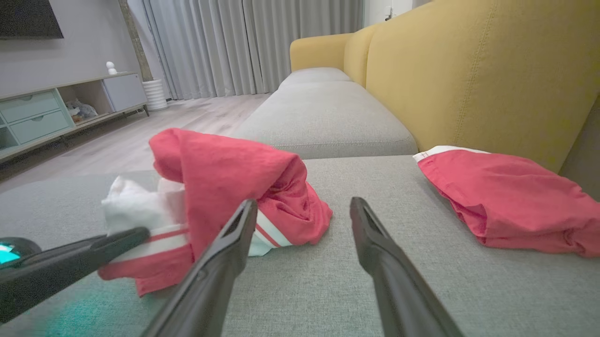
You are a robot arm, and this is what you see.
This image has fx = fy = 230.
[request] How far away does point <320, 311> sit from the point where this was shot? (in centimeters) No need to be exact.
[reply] 18 centimetres.
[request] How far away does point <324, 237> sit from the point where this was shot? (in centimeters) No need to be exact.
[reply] 24 centimetres.
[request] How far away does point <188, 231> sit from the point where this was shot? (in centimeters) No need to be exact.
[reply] 18 centimetres.
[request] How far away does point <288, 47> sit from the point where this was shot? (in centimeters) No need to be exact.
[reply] 327 centimetres.
